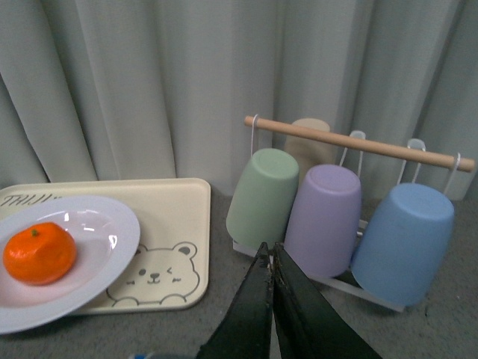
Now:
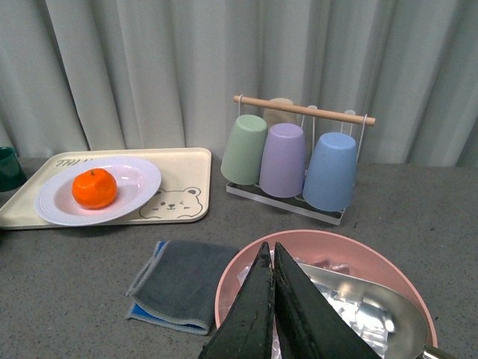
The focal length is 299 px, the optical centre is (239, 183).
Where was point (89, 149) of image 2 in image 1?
[47, 180]
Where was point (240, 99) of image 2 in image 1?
[254, 122]
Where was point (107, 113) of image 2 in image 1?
[68, 135]
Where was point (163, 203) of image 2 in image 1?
[142, 271]
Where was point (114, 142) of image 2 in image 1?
[81, 172]
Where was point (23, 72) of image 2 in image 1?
out of view
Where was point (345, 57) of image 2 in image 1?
[397, 60]
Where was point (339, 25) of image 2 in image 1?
[392, 15]
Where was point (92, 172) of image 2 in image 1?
[34, 231]
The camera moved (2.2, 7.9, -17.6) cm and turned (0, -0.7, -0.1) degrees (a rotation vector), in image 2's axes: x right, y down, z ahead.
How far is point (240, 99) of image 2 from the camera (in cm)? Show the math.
Same point in image 1: (254, 122)
Lens distortion: small
Without the rotation = (254, 122) rotated by (0, 0.7, 0.1) degrees = (258, 122)
Disparity in y = 122 - 99 = 23 px
Pixels from centre = 122 - 183 = -61 px
Depth = (focal length * move down - pixels from centre * move ahead) / disparity = (299 * 7.9 - (-61) * (-17.6)) / 23 = (2362.1 - 1073.6) / 23 = 1288.5 / 23 = 56.0 cm
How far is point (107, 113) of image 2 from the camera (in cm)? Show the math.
Same point in image 1: (68, 135)
Lens distortion: small
Without the rotation = (68, 135) rotated by (0, 0.7, 0.1) degrees = (73, 135)
Disparity in x = 73 - 107 = -34 px
Pixels from centre = 73 - 239 = -166 px
Depth = (focal length * move right - pixels from centre * move ahead) / disparity = (299 * 2.2 - (-166) * (-17.6)) / (-34) = (657.8 - 2921.6) / (-34) = -2263.8 / (-34) = 66.6 cm
